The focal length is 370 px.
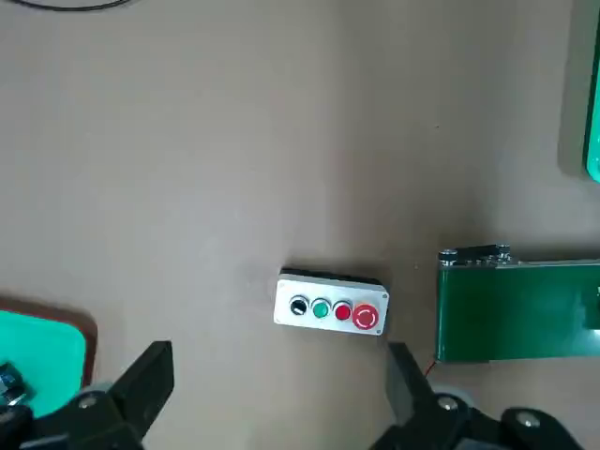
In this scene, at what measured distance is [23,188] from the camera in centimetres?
58.2

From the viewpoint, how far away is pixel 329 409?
0.657 meters

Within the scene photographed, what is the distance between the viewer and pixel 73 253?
602mm

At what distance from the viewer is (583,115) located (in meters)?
0.572

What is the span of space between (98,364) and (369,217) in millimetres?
537

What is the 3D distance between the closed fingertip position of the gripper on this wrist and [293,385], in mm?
542

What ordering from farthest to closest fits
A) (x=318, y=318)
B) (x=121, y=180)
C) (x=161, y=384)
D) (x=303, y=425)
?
(x=303, y=425) → (x=121, y=180) → (x=318, y=318) → (x=161, y=384)

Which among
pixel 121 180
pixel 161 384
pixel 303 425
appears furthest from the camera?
pixel 303 425

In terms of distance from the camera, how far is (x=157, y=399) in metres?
0.129

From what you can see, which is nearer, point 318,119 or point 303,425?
point 318,119

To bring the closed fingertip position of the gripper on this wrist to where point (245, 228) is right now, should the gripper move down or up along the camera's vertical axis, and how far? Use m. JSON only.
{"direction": "up", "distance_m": 0.054}

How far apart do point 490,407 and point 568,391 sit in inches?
5.63

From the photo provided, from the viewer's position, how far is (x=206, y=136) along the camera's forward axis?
1.874ft

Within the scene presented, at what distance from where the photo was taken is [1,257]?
1.972 feet

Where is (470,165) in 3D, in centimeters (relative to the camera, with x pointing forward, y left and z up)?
(58.4, -27.2, 10.5)

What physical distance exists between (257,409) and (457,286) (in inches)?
16.18

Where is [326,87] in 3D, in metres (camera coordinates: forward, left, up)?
(0.561, -0.039, 0.220)

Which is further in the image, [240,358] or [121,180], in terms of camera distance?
[240,358]

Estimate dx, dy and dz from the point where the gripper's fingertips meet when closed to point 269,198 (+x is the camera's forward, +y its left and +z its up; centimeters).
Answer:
(43.4, 4.3, 10.2)

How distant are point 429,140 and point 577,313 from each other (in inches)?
14.00

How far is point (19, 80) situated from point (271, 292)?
0.513 m

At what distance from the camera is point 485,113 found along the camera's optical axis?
57.0cm

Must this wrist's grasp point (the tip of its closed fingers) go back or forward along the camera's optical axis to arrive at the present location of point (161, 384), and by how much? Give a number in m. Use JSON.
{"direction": "back", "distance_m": 0.023}

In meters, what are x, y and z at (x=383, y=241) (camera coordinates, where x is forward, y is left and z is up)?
(0.604, -0.137, -0.019)

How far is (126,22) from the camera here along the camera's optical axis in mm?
541

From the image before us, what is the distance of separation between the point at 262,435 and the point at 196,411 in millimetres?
128
